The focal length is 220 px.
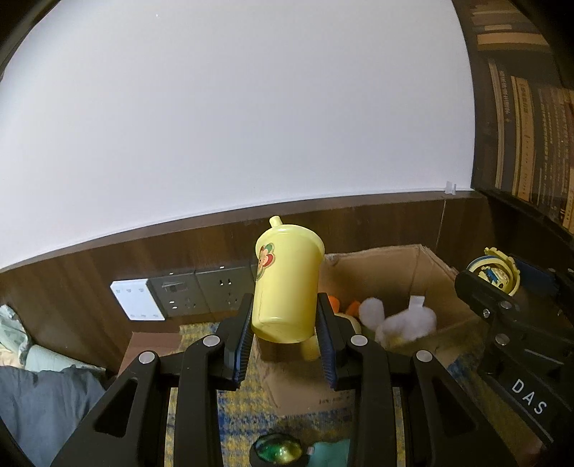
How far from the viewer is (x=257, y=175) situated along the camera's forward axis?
293 millimetres

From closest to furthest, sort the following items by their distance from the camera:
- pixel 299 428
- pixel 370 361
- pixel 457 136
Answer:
pixel 370 361
pixel 299 428
pixel 457 136

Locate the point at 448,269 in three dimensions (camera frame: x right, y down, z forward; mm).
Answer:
(200, 31, 217)

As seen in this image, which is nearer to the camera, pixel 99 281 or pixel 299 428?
pixel 299 428

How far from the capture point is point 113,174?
0.255 m

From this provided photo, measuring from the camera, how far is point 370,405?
0.045 meters

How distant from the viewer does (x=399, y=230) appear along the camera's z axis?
1.016 ft

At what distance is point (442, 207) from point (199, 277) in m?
0.405

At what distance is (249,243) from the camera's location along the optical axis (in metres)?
0.294

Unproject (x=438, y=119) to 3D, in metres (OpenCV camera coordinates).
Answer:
(0.266, -0.217, 0.269)

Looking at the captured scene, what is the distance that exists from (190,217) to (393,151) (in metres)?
0.325

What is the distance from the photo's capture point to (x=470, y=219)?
317mm

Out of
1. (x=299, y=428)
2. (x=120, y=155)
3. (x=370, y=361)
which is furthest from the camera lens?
(x=120, y=155)

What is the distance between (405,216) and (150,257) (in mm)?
389

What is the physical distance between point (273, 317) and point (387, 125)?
0.320 meters

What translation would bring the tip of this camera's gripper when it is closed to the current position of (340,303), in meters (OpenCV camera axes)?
(0.081, 0.052, 0.178)

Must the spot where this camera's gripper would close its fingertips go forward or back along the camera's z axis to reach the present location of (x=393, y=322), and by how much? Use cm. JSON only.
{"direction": "forward", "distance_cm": 7.8}

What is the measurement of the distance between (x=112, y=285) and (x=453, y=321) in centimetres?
51.3

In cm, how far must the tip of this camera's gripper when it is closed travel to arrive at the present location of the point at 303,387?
10.2

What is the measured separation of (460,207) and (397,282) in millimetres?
191

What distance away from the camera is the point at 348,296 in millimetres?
303

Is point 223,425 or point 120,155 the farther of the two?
point 120,155

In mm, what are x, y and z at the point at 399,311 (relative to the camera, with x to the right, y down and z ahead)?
(199, 116, 336)

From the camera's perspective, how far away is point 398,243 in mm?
320

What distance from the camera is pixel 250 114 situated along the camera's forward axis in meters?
0.252

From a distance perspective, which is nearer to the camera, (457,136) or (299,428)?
(299,428)

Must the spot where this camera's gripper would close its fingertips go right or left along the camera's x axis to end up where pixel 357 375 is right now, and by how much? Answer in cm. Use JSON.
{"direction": "right", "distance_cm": 2.5}
